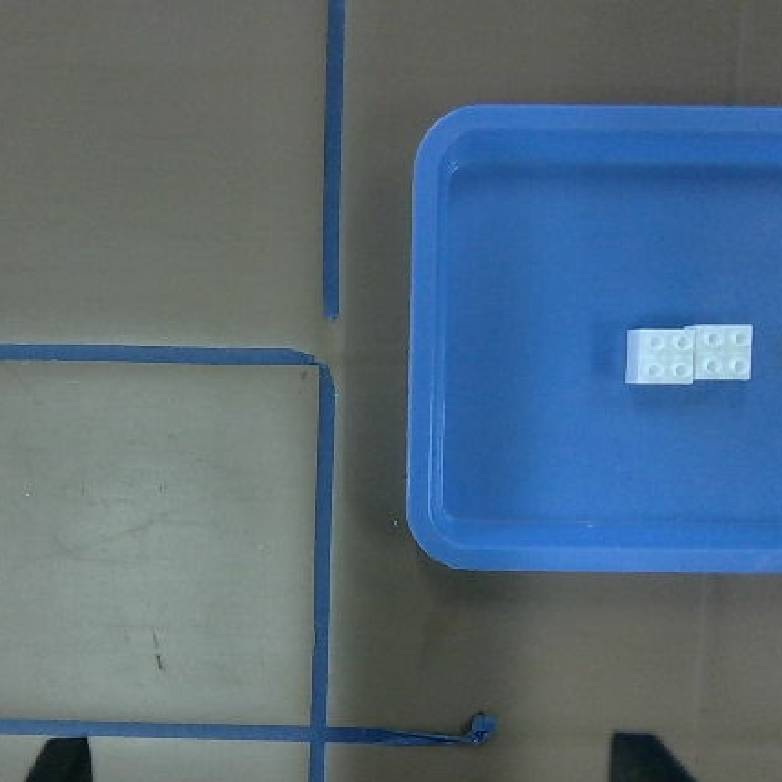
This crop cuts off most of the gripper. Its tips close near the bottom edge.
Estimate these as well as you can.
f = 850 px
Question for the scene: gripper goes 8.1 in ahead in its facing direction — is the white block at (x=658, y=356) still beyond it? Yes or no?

Yes

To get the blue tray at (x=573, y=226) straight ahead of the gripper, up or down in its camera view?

Up

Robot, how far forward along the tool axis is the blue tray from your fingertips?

Approx. 14.4 in

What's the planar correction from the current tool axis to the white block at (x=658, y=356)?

7.9 in to the right; 2.7 in up

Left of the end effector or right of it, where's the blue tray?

Right

